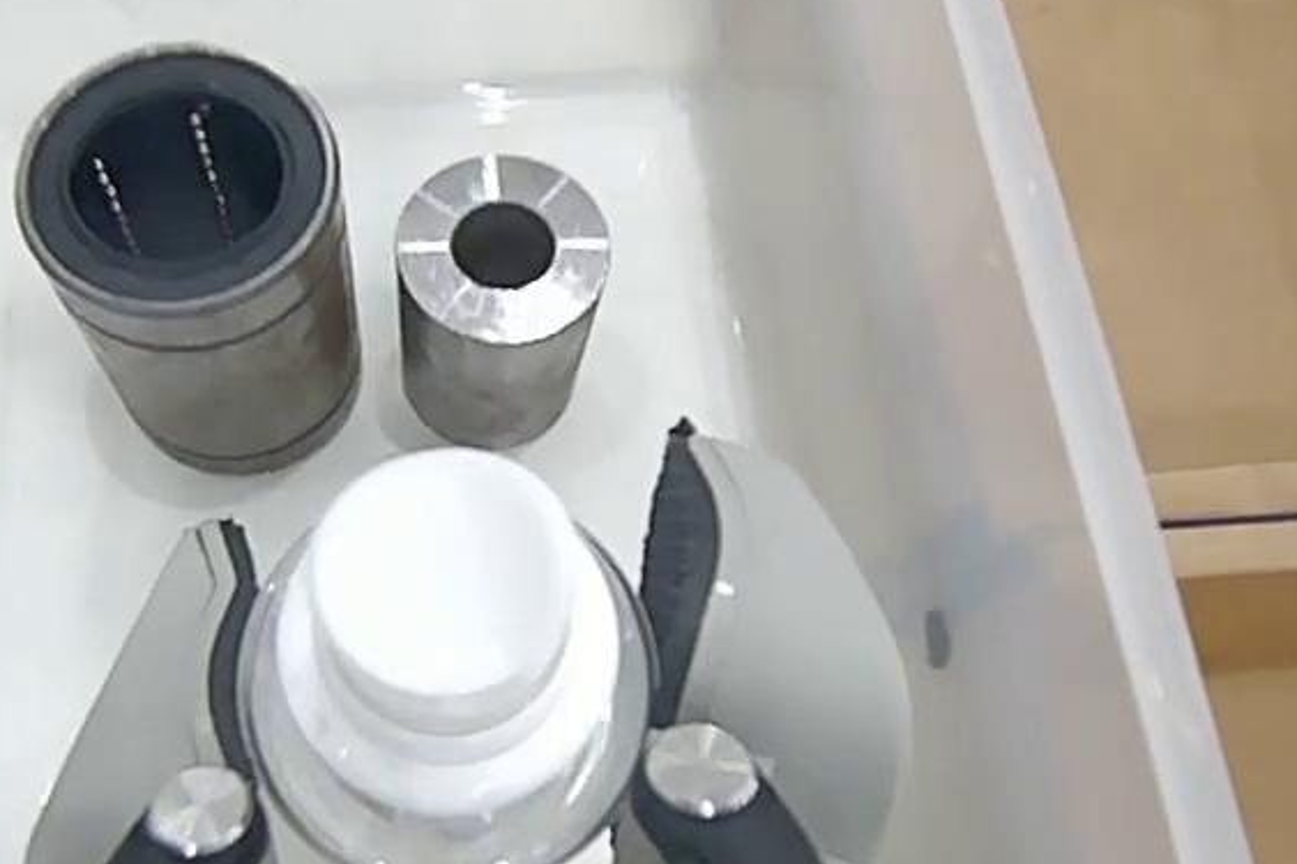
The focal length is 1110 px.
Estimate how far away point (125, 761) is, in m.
0.097
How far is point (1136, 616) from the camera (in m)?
0.130
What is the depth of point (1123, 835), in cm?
13.1
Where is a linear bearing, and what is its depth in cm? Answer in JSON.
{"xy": [192, 282], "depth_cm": 17.1}
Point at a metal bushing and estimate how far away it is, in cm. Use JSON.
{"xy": [505, 300], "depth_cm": 19.1}
